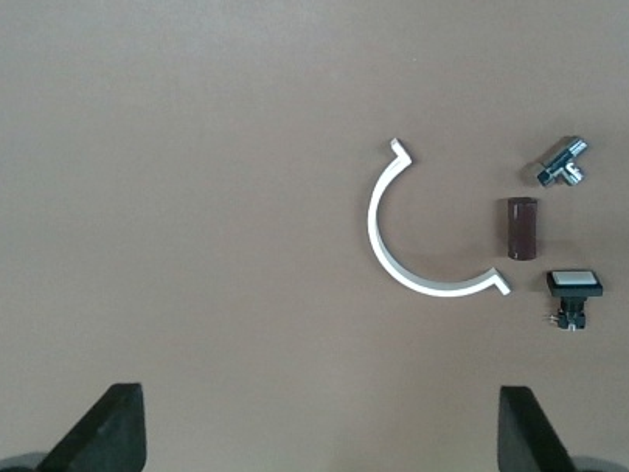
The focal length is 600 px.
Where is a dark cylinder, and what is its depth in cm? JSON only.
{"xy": [521, 208], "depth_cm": 60.4}
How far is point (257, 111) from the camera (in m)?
0.633
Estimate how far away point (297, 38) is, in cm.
61.3
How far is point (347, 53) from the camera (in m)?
0.611
